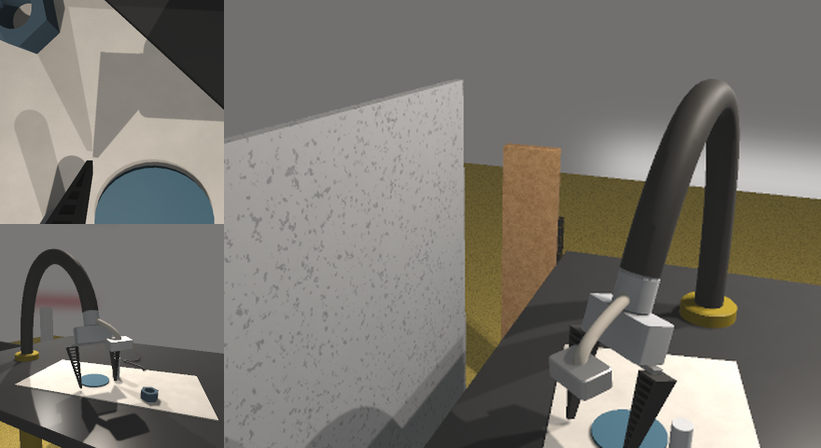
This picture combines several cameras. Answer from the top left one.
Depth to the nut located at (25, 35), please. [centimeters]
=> 9.5 cm
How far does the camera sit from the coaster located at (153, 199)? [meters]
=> 0.119 m
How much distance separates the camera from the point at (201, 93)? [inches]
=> 4.4 in
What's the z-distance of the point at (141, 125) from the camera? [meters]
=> 0.118 m
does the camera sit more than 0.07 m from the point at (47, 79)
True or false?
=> True
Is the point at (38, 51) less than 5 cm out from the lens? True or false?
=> False
